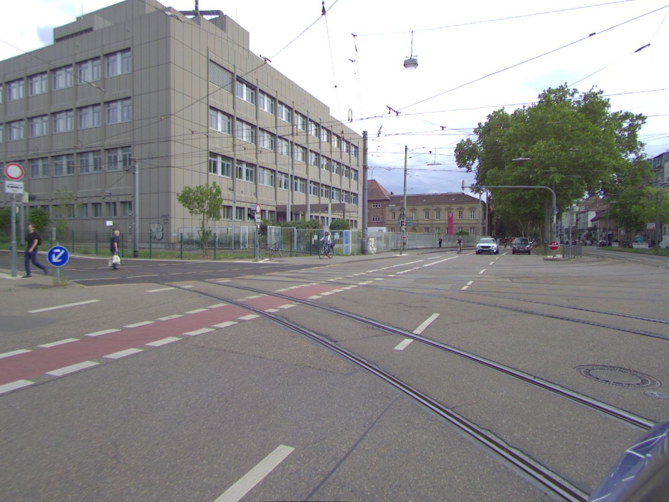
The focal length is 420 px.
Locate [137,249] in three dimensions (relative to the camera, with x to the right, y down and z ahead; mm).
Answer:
(-15509, -110, 31666)

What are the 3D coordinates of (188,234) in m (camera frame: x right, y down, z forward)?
(-14.30, -1.57, 39.81)

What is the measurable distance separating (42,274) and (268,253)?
604 inches

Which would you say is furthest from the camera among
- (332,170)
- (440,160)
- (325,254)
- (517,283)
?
(332,170)

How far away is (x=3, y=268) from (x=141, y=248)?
18781 mm

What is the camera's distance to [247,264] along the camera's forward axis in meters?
21.8

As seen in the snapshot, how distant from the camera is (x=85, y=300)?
362 inches

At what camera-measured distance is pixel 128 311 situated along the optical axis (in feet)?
26.6

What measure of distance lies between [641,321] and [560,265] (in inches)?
673

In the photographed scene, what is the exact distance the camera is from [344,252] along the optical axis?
3213cm

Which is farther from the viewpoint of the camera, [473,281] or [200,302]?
[473,281]

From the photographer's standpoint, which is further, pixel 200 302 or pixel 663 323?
pixel 200 302

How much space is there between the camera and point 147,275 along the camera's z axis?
14.7 meters

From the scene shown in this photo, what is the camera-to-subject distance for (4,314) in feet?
25.1

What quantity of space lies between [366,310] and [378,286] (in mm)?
4138

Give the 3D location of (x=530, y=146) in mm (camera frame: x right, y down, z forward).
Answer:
(20043, -10329, 44029)

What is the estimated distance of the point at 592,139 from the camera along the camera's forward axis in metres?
41.7

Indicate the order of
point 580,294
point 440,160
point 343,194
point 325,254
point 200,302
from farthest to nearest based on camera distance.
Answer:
point 343,194 > point 440,160 > point 325,254 > point 580,294 > point 200,302

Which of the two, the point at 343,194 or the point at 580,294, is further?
the point at 343,194

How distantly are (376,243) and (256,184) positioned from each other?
795 inches

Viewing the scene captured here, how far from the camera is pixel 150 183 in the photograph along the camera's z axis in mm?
38495

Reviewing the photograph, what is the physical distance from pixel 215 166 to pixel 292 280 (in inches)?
1463

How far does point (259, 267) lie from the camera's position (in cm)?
1946
